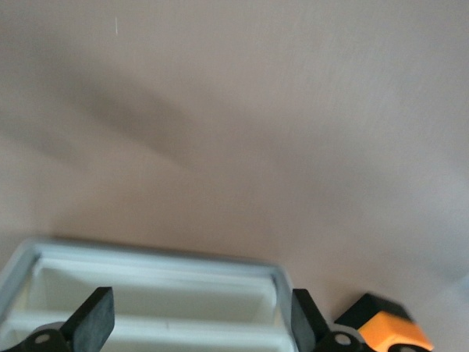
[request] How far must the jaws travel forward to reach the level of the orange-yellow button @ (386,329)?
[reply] 18.9 centimeters or so.
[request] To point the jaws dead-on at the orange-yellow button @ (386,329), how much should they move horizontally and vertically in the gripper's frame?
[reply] The sideways and vertical offset from the gripper's axis to the orange-yellow button @ (386,329) is 20.9 centimeters right and 12.3 centimeters down.
